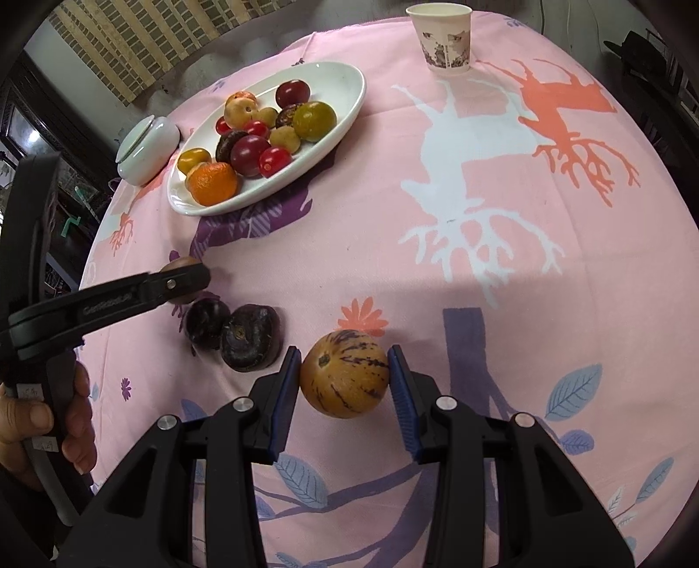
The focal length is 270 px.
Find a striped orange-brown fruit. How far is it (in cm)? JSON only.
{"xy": [344, 379], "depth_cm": 10.2}
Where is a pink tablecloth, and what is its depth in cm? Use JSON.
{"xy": [437, 262], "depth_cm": 16.1}
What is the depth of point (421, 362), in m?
0.146
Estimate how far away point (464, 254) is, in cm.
15.6
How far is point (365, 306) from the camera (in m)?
0.167
